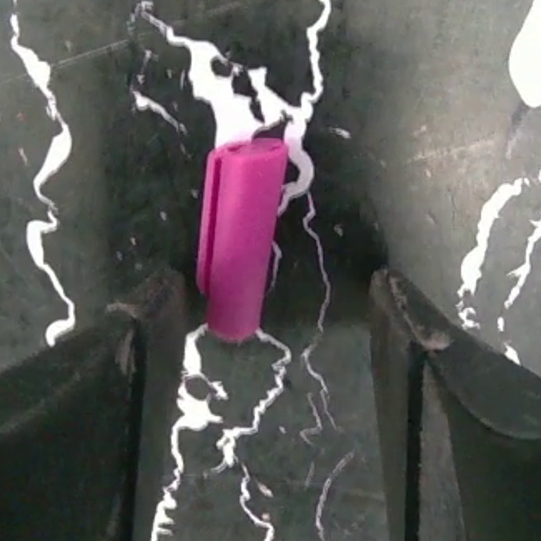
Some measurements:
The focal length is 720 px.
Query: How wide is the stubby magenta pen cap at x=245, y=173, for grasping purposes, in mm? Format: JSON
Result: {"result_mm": 14}
